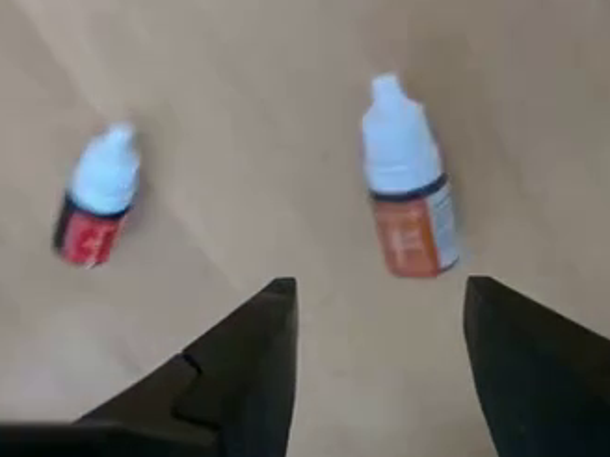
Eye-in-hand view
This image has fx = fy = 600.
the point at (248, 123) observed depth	15.8 centimeters
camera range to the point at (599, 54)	11.9 centimeters
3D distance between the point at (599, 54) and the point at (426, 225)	5.1 centimeters
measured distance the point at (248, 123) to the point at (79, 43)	5.3 centimeters
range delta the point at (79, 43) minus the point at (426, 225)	2.6 centimeters
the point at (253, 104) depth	15.4 centimeters
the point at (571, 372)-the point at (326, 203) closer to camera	the point at (571, 372)
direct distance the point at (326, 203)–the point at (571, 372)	9.8 centimeters
